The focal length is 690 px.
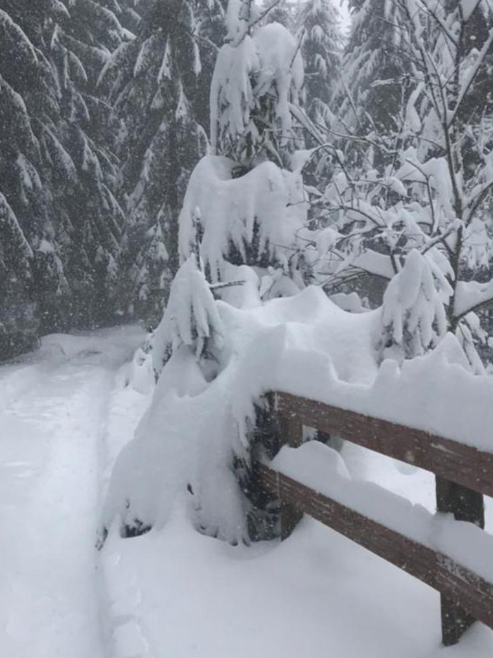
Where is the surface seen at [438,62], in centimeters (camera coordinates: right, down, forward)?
(178, -248, 641)

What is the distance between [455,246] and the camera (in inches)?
227

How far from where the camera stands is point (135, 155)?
1930cm

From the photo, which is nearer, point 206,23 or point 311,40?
point 206,23

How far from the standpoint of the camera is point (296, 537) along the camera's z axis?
4045 millimetres

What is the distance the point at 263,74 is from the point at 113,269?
1565cm

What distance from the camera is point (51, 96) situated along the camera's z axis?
58.4 feet

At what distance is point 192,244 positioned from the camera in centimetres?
681

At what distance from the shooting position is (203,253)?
659cm

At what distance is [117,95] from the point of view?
1974 centimetres

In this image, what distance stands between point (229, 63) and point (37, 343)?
604 inches

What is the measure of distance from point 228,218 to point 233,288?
0.72m

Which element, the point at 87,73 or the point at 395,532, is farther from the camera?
the point at 87,73

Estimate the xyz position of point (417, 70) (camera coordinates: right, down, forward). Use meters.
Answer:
(1.47, -2.23, 5.94)

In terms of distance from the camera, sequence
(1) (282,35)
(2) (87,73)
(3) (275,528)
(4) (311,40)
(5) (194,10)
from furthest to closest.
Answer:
1. (4) (311,40)
2. (2) (87,73)
3. (5) (194,10)
4. (1) (282,35)
5. (3) (275,528)

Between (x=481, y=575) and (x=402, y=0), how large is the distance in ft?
16.2

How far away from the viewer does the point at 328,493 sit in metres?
3.42

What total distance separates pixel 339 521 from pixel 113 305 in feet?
72.1

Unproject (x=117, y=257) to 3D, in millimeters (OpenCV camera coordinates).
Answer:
(-4146, -2319, 21795)

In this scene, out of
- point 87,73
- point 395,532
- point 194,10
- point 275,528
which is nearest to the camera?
point 395,532

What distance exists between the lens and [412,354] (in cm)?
496

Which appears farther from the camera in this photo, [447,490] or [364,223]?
[364,223]

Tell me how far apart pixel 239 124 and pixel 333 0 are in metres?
27.0
